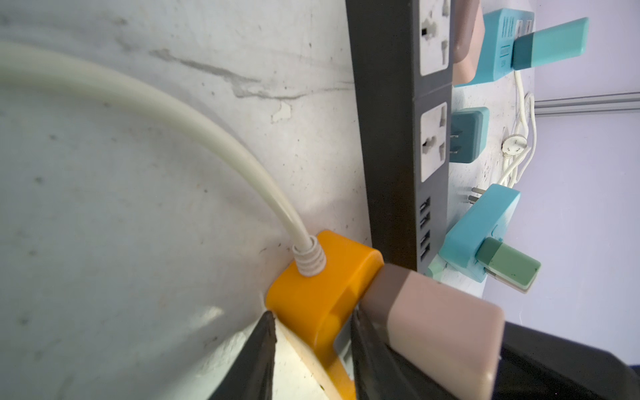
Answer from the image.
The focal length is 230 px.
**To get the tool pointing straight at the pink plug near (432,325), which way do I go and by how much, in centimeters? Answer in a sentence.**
Correction is 4.2 cm to the right and 1.5 cm up.

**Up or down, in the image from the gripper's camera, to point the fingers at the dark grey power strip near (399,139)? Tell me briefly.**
In the picture, up.

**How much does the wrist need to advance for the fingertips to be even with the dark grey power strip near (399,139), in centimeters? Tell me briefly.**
5.1 cm along the approach axis.

